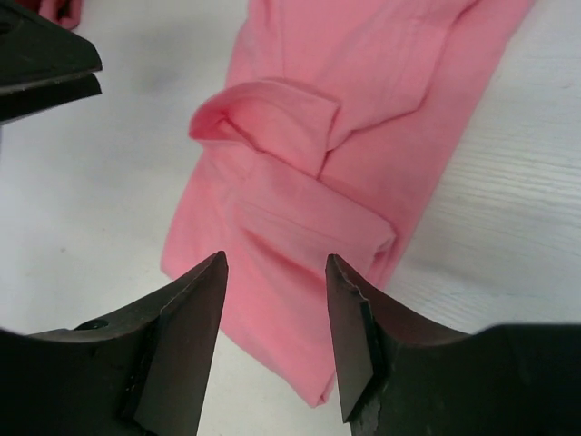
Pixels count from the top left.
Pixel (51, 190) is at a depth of 19.9 inches.
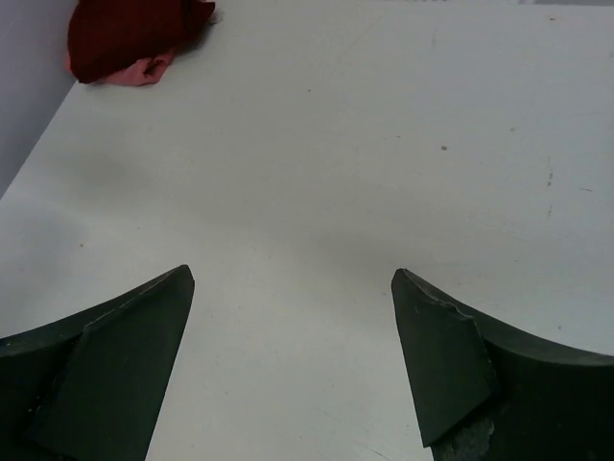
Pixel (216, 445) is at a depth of 15.5 inches.
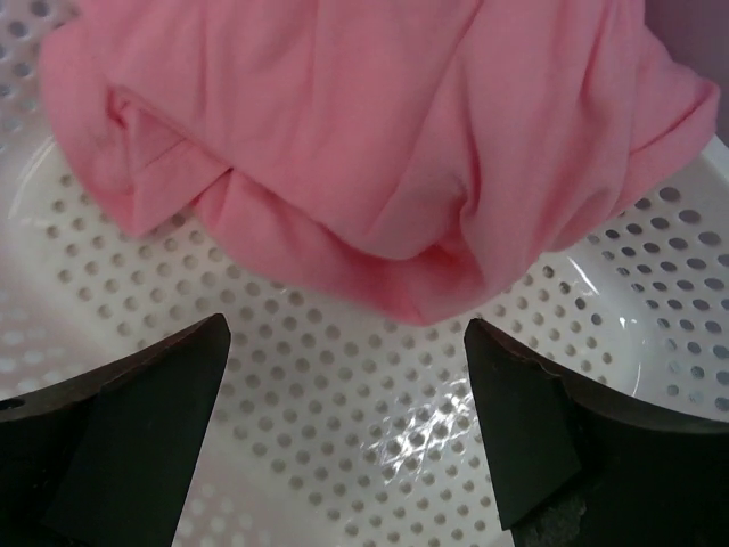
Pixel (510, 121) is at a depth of 5.4 inches.
